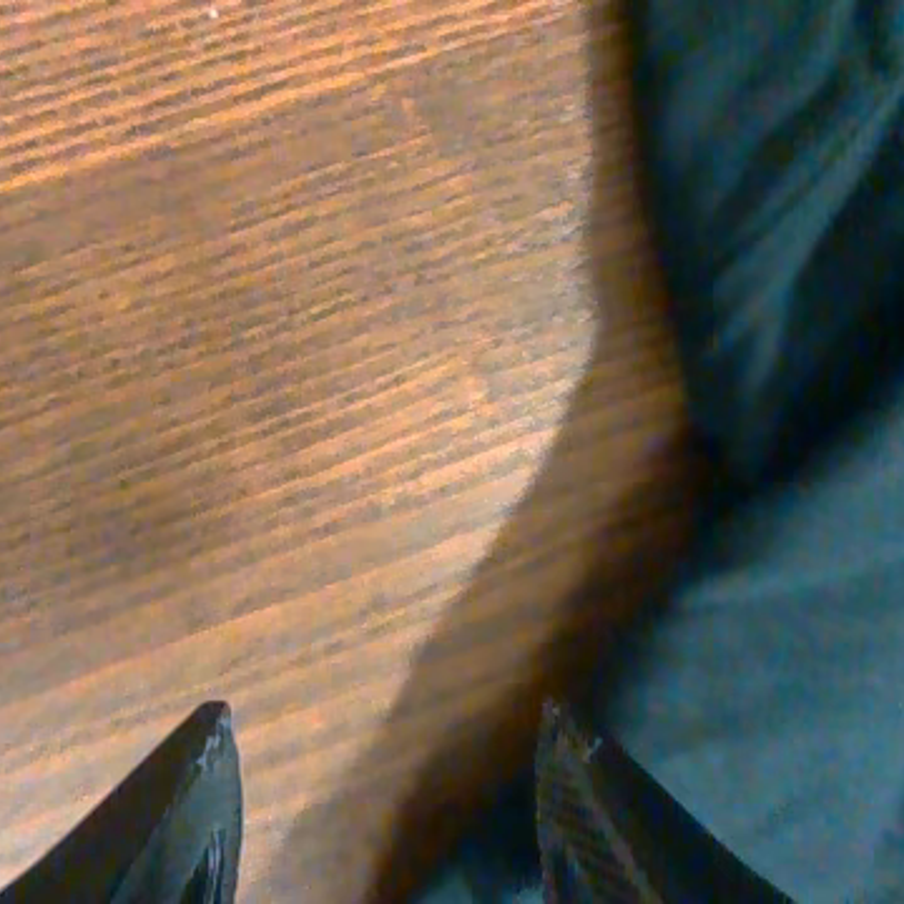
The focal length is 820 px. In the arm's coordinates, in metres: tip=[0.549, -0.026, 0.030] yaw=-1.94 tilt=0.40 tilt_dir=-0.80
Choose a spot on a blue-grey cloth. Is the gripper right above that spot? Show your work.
Blue-grey cloth: at (897, 689)
Where the gripper would land: (348, 643)
Gap right in the image ≈ 0.087 m
Gap up in the image ≈ -0.006 m
Image right, in the arm's axes = (cos(yaw), sin(yaw)) = (cos(-1.94), sin(-1.94)) = (-0.361, -0.933)
Image up, in the arm's axes = (-sin(yaw), cos(yaw)) = (0.933, -0.361)
Move = gap right · image right + gap up · image up = 0.087 · (-0.361, -0.933) + (-0.006) · (0.933, -0.361) = (-0.037, -0.079) m
New position = tip + move = (0.549, -0.026) + (-0.037, -0.079) = (0.512, -0.105) m
Distance to move = √((-0.037)² + (-0.079)²) = 0.087 m
Lined up (within 0.02 m)? 0.087 ≥ 0.02, so no
